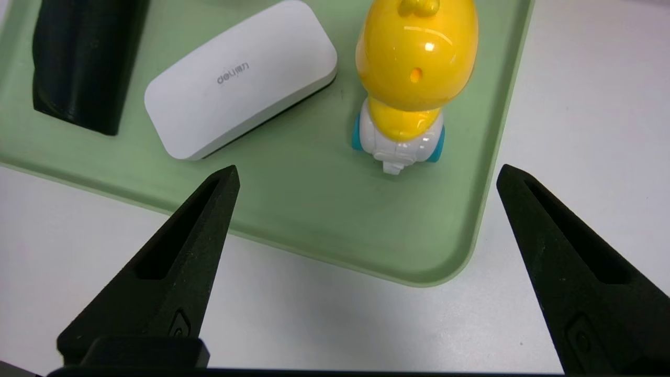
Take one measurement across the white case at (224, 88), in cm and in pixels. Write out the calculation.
Physical span ≈ 12.8 cm
Edges: (156, 129), (323, 30)
Apparent span = sqrt((323 - 156)^2 + (129 - 30)^2) = 194 px
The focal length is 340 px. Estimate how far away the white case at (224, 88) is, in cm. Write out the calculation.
Distance from the camera = focal length * physical span / apparent span = 340 * 12.8 / 194 = 22.4 cm
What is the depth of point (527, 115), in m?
0.226
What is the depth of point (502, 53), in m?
0.229
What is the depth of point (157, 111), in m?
0.225
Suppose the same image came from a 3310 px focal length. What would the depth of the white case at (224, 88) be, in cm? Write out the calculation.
Distance from the camera = focal length * physical span / apparent span = 3310 * 12.8 / 194 = 218.4 cm
